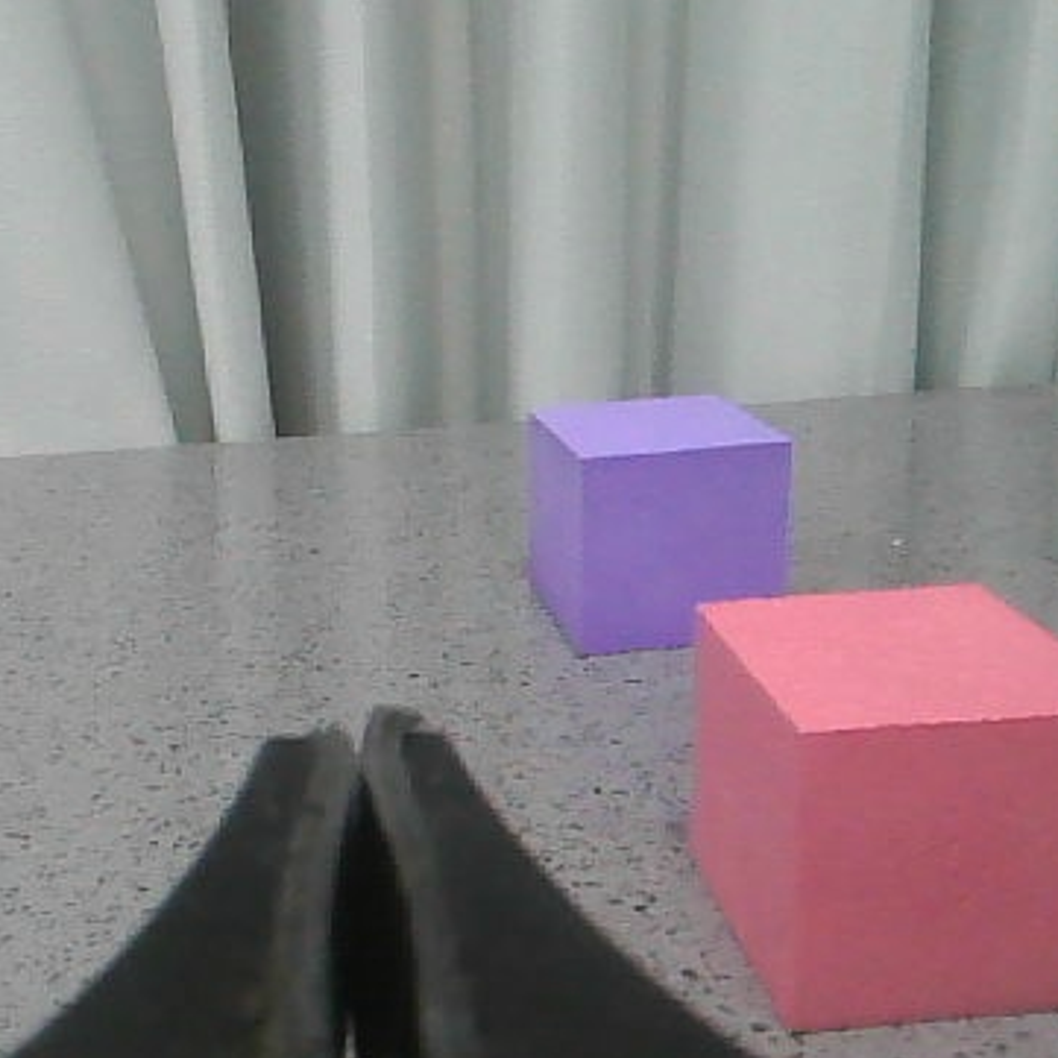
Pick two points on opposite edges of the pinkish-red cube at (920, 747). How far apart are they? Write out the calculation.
Real span ≈ 8.0 cm
Edges: (920, 590), (920, 1018)
Apparent span = 1018 - 590 = 428 px
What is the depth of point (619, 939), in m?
0.281
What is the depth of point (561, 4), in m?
0.619
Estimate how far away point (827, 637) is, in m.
0.273
